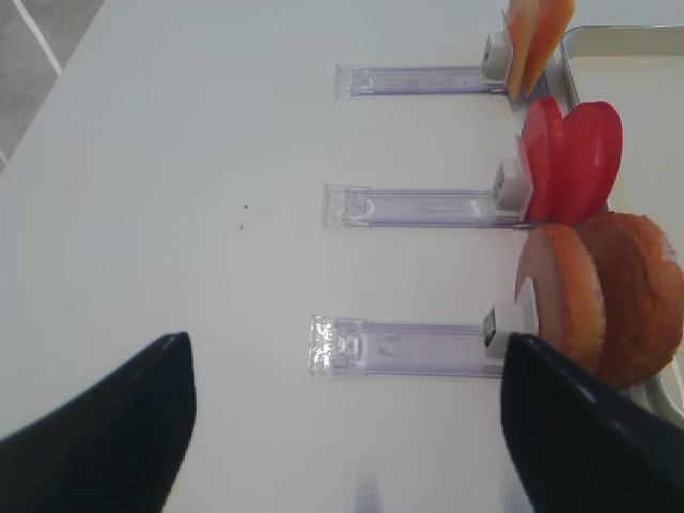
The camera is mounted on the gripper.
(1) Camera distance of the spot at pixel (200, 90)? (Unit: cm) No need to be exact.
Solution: 50 cm
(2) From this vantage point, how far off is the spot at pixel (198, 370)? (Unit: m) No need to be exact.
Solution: 0.33 m
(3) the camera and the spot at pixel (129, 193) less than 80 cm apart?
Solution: yep
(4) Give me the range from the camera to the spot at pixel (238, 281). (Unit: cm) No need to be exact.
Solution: 37 cm
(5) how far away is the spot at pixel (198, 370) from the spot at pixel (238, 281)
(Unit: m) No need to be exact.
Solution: 0.07 m
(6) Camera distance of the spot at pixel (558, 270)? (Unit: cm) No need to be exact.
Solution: 25 cm
